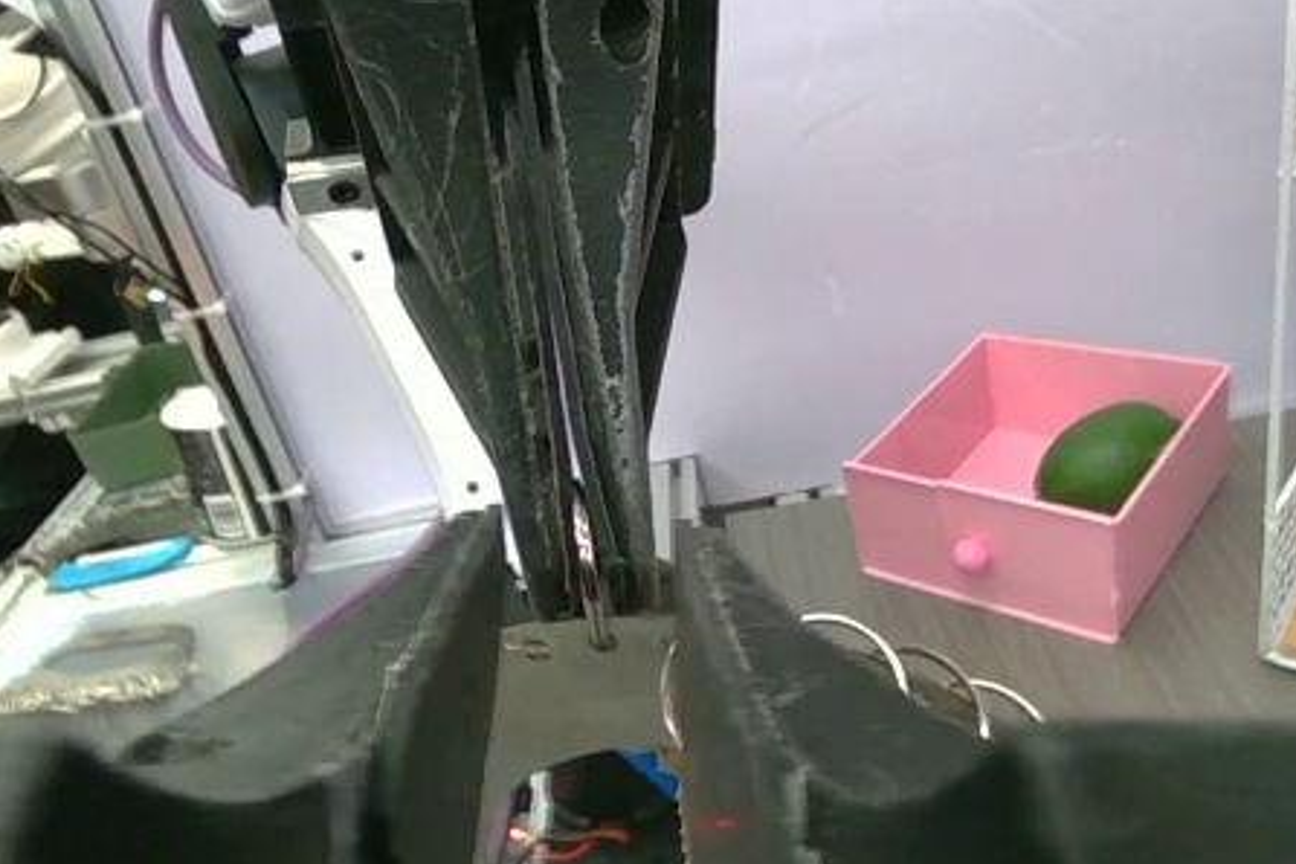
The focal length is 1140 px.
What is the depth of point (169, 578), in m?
0.858
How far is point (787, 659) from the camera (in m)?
0.095
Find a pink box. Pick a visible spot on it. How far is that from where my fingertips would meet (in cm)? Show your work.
Where the fingertips would meet: at (582, 548), depth ≈ 14.9 cm
Pink box: at (952, 526), depth ≈ 59.6 cm
Forward = object depth − fingertip depth = 59.6 − 14.9 = 44.7 cm
Right of the fingertips ≈ 18.6 cm
Down from the fingertips ≈ 4.3 cm
Distance = √(forward² + right² + down²) = √(44.7² + 18.6² + 4.3²) = 48.6 cm
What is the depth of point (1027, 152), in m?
0.701
